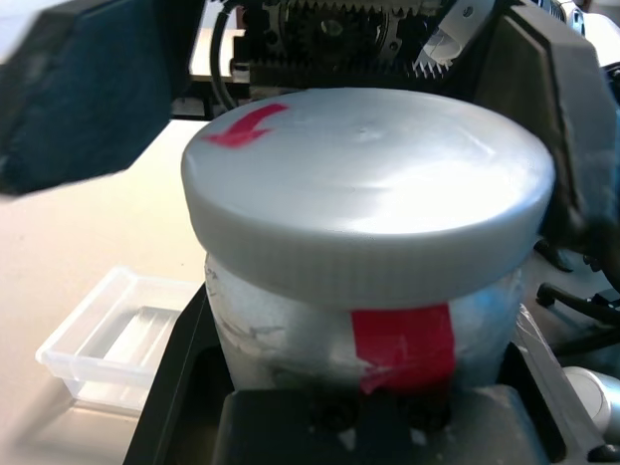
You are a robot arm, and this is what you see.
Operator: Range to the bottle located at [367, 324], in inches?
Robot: 2.2 inches
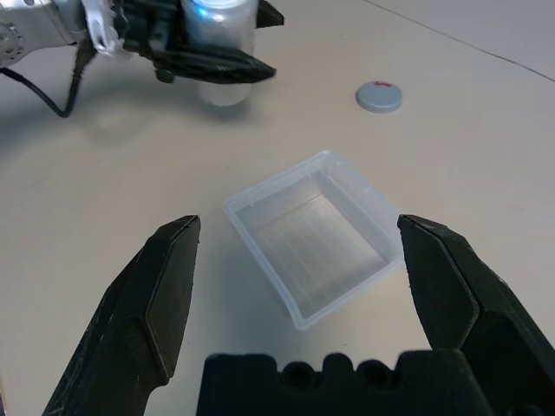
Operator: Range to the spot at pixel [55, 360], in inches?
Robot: 9.0 inches
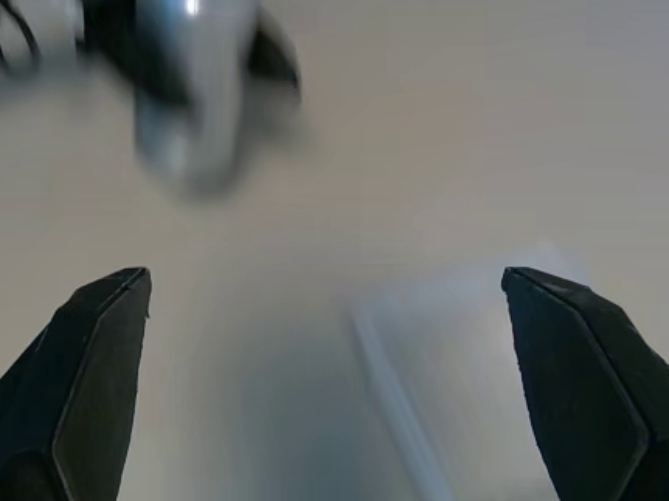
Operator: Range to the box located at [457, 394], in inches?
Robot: 11.0 inches
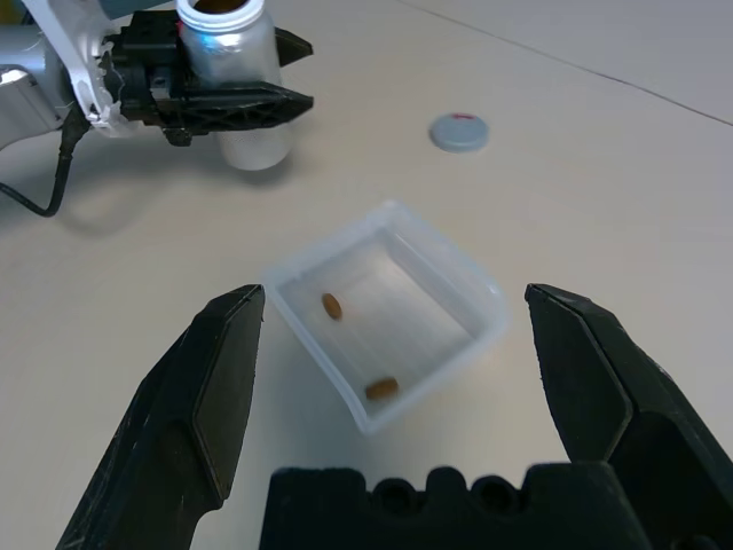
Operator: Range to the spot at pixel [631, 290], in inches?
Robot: 11.0 inches
